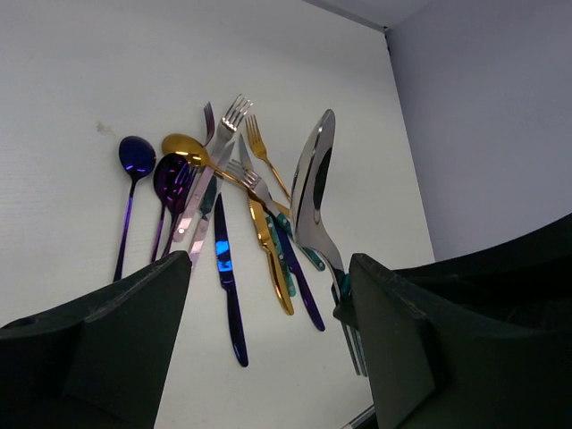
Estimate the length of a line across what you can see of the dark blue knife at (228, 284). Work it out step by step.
Physical span ≈ 19.7 cm
Edges: (215, 204), (241, 365)
Span in the image = √((241 - 215)² + (365 - 204)²) = 163 px
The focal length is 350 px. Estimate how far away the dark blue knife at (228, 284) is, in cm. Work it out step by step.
Depth = focal length · physical span / span in the image = 350 · 19.7 / 163 = 42.3 cm
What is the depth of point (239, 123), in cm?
47.5
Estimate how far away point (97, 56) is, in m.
0.37
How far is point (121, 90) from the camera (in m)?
0.38
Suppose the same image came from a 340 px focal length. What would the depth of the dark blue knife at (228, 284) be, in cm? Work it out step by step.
Depth = focal length · physical span / span in the image = 340 · 19.7 / 163 = 41.1 cm
